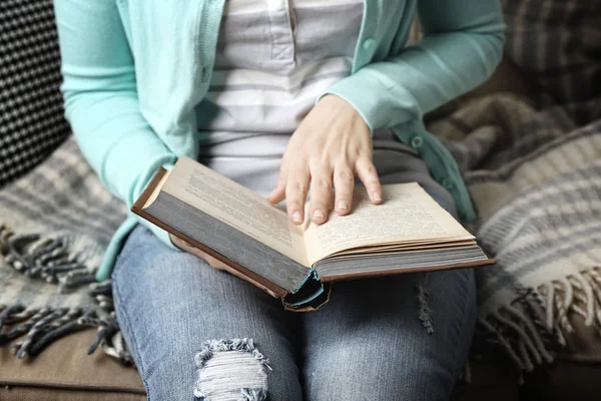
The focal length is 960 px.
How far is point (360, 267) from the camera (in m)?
0.663
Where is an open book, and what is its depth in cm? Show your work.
Position in the image: (309, 242)
Endpoints: (131, 209), (492, 260)
Size in pixels = sqrt((492 - 131)^2 + (260 - 209)^2) = 365 px
Real size ≈ 26.0 cm
Distance from the camera = focal length * real size / size in pixels = 960 * 26.0 / 365 = 68.4 cm
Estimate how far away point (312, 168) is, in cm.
76.1
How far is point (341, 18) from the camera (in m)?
0.827
